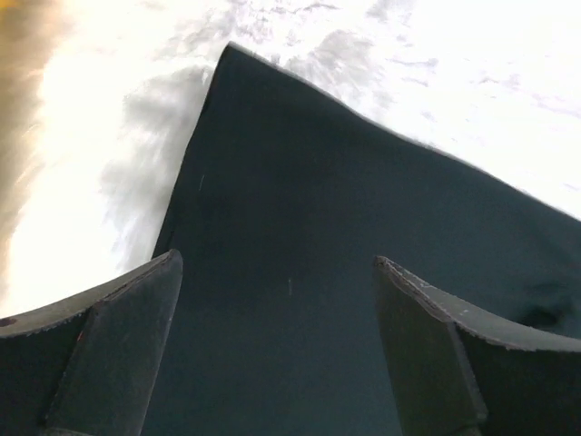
(1) How far is the black fabric seen at (293, 190) in front of your fingers, counting only the gripper's forward direction? I need it in mm.
Solution: 96 millimetres.
(2) Relative to the gripper, how far over to the left or right is the black fabric seen at (293, 190)? I need it in mm.
Solution: 8 millimetres right.
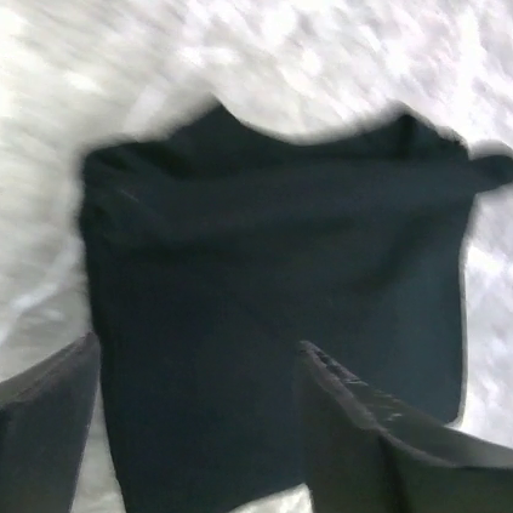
(3) How far is the black fabric seen at (241, 243) in front of your fingers, counting only the gripper's forward direction? I need it in mm.
Solution: 103 millimetres.
(4) Relative to the gripper, how far over to the left or right is the black fabric seen at (241, 243)? I need it in mm.
Solution: 20 millimetres right.
